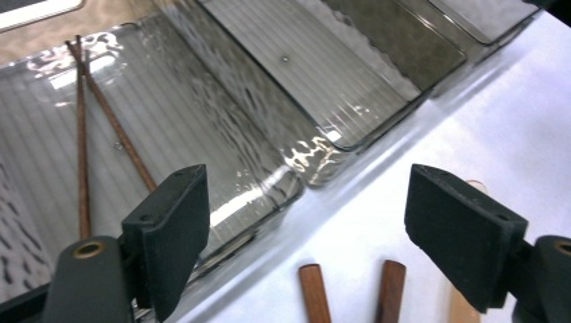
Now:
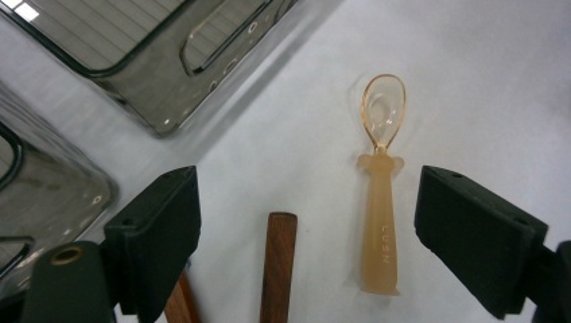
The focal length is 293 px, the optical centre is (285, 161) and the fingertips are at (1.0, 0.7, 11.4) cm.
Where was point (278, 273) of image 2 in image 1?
[391, 306]
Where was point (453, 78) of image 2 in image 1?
[518, 193]
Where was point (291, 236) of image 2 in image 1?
[401, 280]
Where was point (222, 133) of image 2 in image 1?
[355, 195]
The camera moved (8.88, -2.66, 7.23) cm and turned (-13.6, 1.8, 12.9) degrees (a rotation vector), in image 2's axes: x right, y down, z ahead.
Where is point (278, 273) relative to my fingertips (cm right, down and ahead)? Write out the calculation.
In image 1: (391, 306)
Lens distortion: small
Corrected for the turn = (391, 306) rotated by (13.6, -1.8, -12.9) degrees = (393, 203)
Disparity in x = 393 - 278 = 115 px
Pixels from centre = 393 - 285 = 108 px
Depth = (focal length * move right - pixels from centre * move ahead) / disparity = (293 * 8.88 - 108 * 7.23) / 115 = (2601.84 - 780.84) / 115 = 1821 / 115 = 15.8 cm
Right of the camera = (x - centre x) * depth / focal length = (278 - 285) * 15.8 / 293 = -0.4 cm
Down from the camera = (y - centre y) * depth / focal length = (273 - 161) * 15.8 / 293 = 6.0 cm
Offset = (right, down, depth) - fingertips = (-0.4, 6.0, 15.8) - (1.0, 0.7, 11.4) = (-1.4, 5.3, 4.4) cm
Between the fingers? no
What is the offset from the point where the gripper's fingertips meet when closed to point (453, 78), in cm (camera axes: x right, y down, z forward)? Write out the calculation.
In image 1: (518, 193)
Lens distortion: small
Corrected for the turn = (518, 193) rotated by (13.6, -1.8, -12.9) degrees = (502, 72)
Disparity in x = 502 - 453 = 49 px
Pixels from centre = 502 - 285 = 217 px
Depth = (focal length * move right - pixels from centre * move ahead) / disparity = (293 * 8.88 - 217 * 7.23) / 49 = (2601.84 - 1568.91) / 49 = 1032.93 / 49 = 21.1 cm
Right of the camera = (x - centre x) * depth / focal length = (453 - 285) * 21.1 / 293 = 12.1 cm
Down from the camera = (y - centre y) * depth / focal length = (78 - 161) * 21.1 / 293 = -6.0 cm
Offset = (right, down, depth) - fingertips = (12.1, -6.0, 21.1) - (1.0, 0.7, 11.4) = (11.1, -6.7, 9.7) cm
Between the fingers? no
